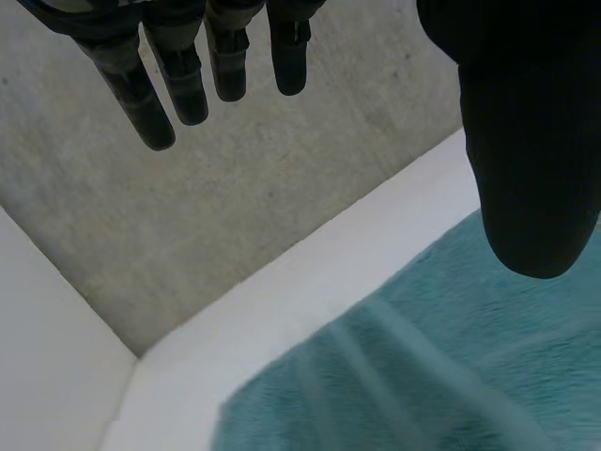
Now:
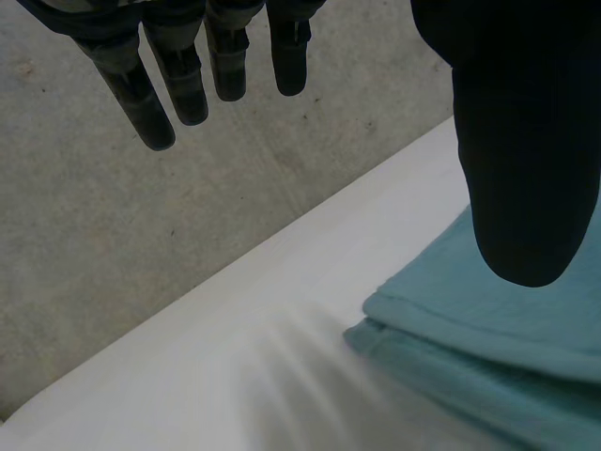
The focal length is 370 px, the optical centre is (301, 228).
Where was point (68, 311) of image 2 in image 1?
[183, 267]
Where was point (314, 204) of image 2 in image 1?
[404, 164]
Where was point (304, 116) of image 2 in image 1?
[395, 75]
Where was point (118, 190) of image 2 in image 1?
[222, 155]
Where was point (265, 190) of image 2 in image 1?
[356, 151]
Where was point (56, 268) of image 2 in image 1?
[172, 228]
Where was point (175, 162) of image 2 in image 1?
[271, 126]
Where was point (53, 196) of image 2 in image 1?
[168, 163]
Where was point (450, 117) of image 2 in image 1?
hidden
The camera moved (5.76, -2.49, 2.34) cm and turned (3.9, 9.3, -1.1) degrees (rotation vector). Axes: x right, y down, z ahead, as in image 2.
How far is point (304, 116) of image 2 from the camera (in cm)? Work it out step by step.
In image 1: (395, 75)
Lens distortion: small
Corrected for the turn = (395, 75) rotated by (-3.9, -9.3, 1.1) degrees = (334, 109)
Shift in x = 334 − 304 = 30 px
Pixels from centre = 334 − 301 = 33 px
Depth = (focal length × move right − pixels from centre × move ahead) / shift = (370 × 5.76 − 33 × 2.34) / 30 = (2131.2 − 77.22) / 30 = 2053.98 / 30 = 68.5 cm
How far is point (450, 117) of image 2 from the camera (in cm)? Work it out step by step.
In image 1: hidden, so can't triangulate
Depth ≈ 79.0 cm
